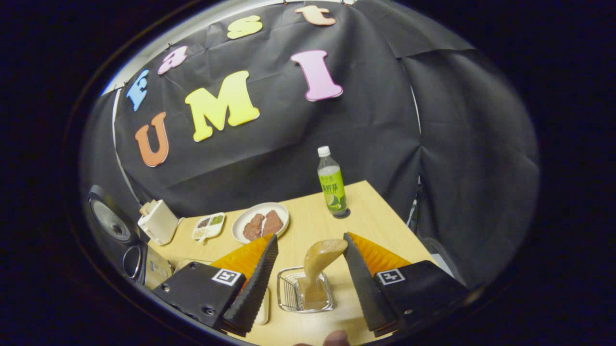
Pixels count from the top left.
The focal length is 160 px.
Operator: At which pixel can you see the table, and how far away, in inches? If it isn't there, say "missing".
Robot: column 385, row 231, 13 inches
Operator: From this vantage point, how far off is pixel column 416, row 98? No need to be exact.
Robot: Maybe 21 inches.
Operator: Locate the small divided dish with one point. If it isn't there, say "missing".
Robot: column 208, row 225
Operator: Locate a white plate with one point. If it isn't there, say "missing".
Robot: column 261, row 224
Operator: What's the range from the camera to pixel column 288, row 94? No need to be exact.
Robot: 23 inches from the camera.
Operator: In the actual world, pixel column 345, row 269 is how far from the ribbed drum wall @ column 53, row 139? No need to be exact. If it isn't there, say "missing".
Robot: missing
